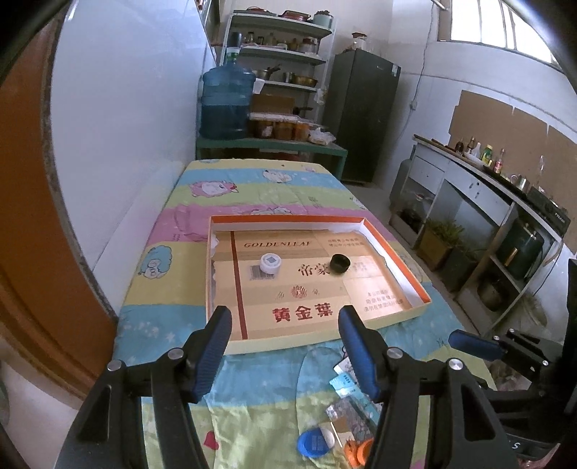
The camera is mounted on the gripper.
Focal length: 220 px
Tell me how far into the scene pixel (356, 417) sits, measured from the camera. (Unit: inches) Approximately 6.1in
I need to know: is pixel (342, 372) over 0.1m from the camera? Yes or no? Yes
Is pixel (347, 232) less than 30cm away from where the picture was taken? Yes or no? No
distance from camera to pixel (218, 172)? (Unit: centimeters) Approximately 60.9cm
